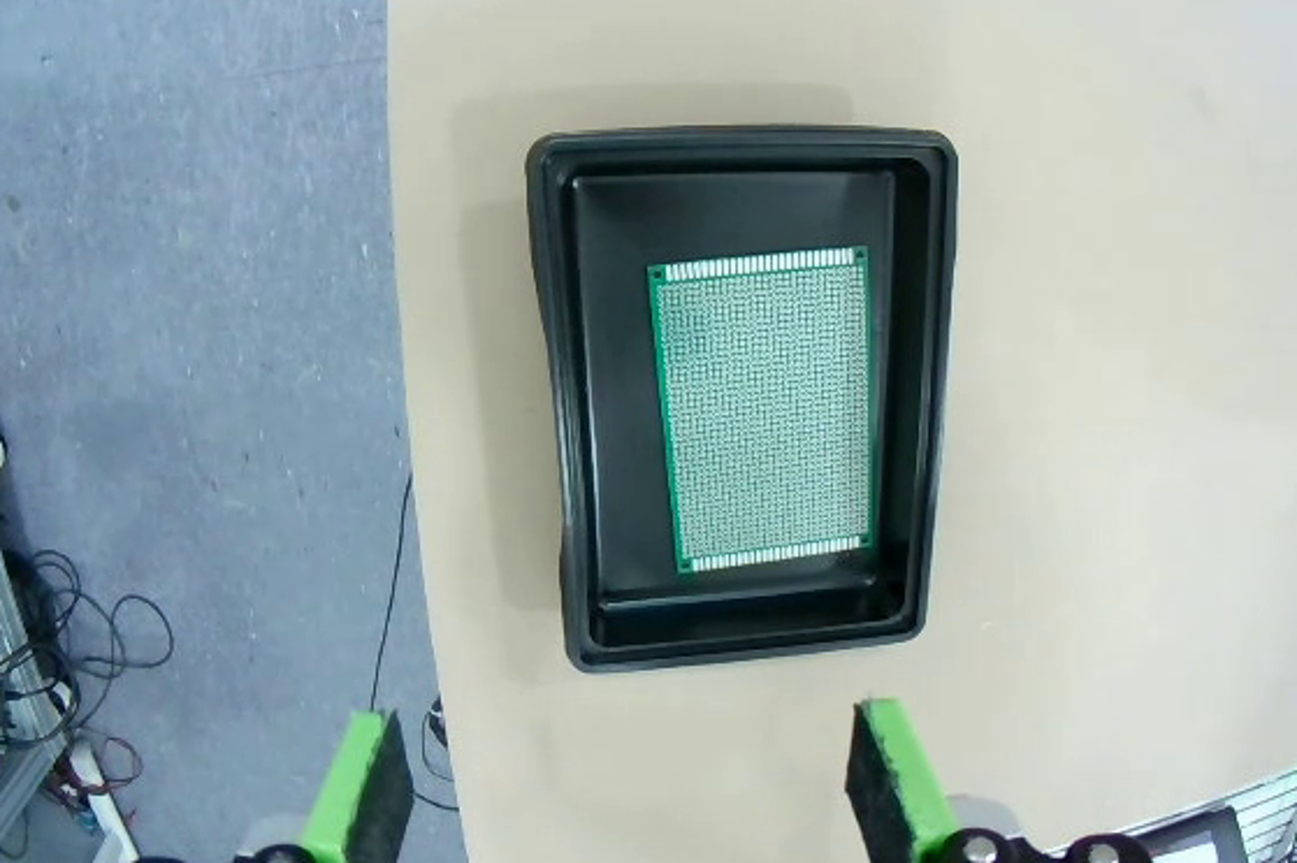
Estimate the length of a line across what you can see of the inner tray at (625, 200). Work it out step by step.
Physical size ≈ 13.1 cm
Edges: (556, 405), (940, 375)
Apparent size = sqrt((940 - 556)^2 + (405 - 375)^2) = 385 px
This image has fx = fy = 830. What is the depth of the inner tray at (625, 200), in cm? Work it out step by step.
Depth = focal length * physical size / apparent size = 830 * 13.1 / 385 = 28.2 cm
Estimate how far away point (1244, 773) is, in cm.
42.0
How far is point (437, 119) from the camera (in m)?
0.26
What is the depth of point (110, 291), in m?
1.07
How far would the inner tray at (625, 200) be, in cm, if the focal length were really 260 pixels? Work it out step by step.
Depth = focal length * physical size / apparent size = 260 * 13.1 / 385 = 8.8 cm
